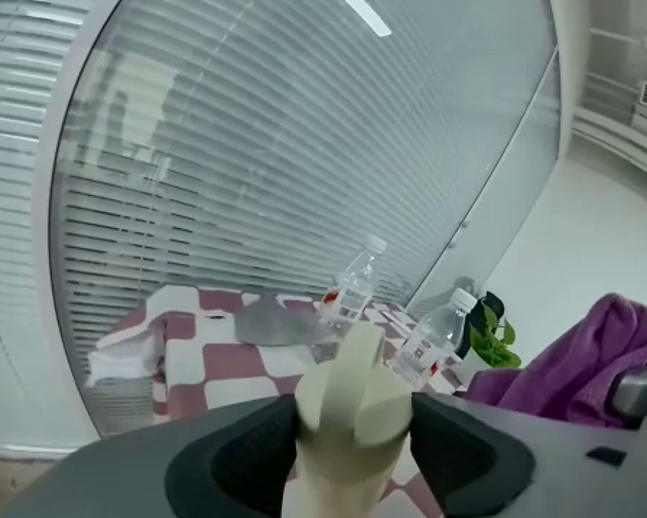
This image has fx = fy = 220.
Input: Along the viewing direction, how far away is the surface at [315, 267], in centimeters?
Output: About 55.0 centimeters.
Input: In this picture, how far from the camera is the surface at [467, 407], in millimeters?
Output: About 57 millimeters.
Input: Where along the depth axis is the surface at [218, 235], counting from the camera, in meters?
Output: About 0.395 meters.
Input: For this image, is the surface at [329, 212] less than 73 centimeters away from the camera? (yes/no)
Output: Yes.
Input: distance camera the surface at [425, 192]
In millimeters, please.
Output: About 621 millimeters.
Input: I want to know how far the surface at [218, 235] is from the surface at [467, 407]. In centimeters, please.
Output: About 42.9 centimeters.
